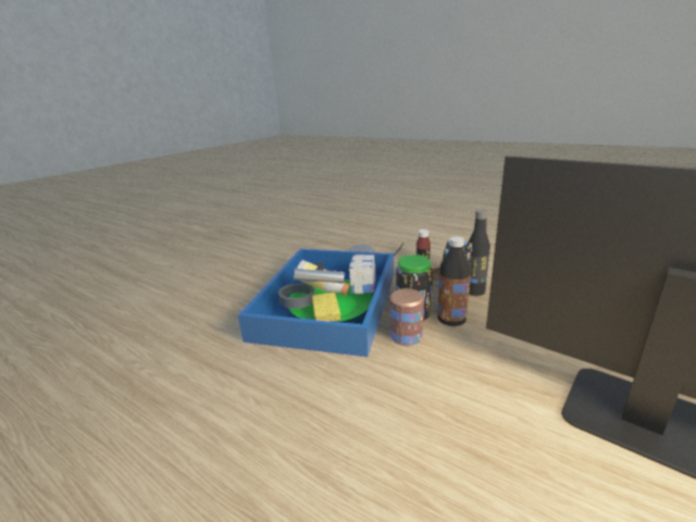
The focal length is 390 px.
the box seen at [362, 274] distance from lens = 101 centimetres.
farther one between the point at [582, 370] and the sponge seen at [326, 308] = The sponge seen at [326, 308].
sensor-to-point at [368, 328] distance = 83 centimetres.
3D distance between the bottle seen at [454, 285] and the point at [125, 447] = 71 centimetres.
